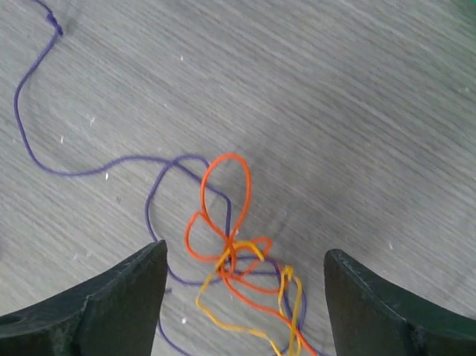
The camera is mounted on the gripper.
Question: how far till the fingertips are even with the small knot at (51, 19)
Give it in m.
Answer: around 0.134 meters

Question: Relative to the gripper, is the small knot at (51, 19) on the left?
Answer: yes

